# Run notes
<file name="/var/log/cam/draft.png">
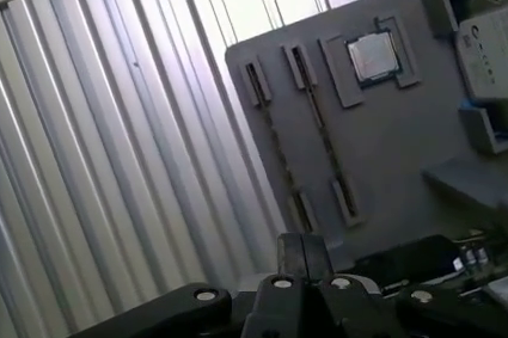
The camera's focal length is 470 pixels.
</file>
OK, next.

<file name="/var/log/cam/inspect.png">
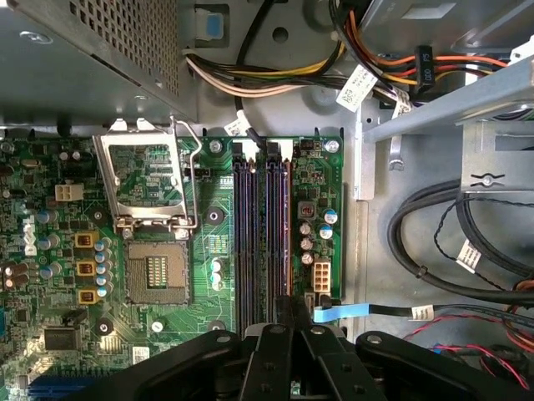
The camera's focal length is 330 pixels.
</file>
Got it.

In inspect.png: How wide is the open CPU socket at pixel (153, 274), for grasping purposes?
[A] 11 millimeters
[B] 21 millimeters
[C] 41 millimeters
[C] 41 millimeters
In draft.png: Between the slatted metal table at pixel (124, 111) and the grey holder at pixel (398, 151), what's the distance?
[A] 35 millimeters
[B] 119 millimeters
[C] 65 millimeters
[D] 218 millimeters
[D] 218 millimeters
